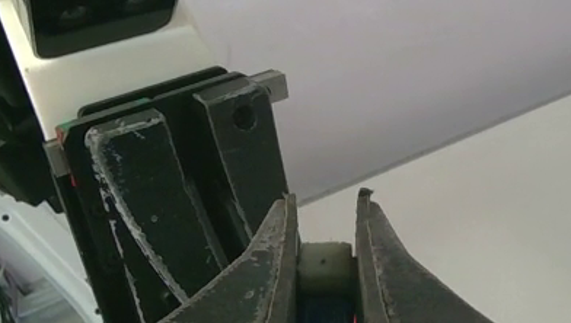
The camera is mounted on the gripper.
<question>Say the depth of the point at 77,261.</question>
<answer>538 mm</answer>
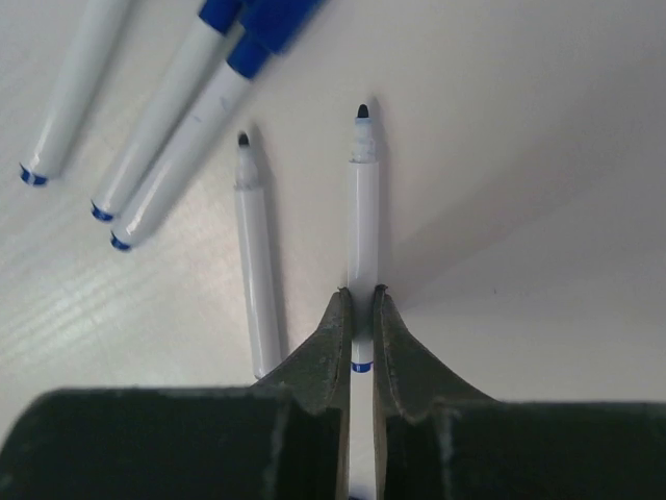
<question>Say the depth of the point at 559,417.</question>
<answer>32 mm</answer>
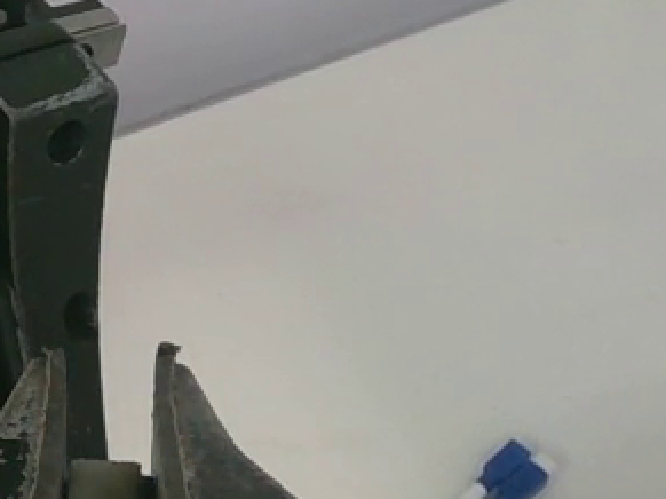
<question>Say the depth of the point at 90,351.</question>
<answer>169 mm</answer>
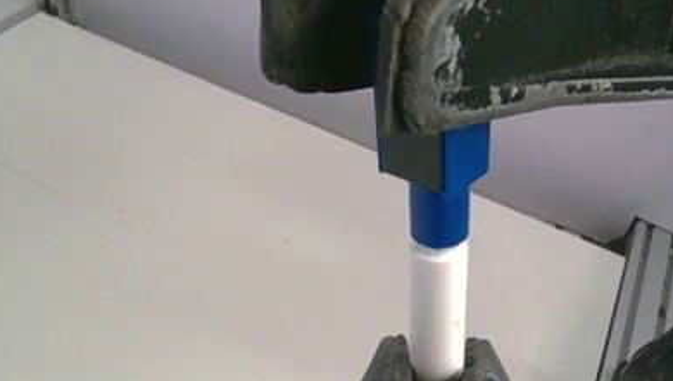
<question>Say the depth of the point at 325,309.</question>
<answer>643 mm</answer>
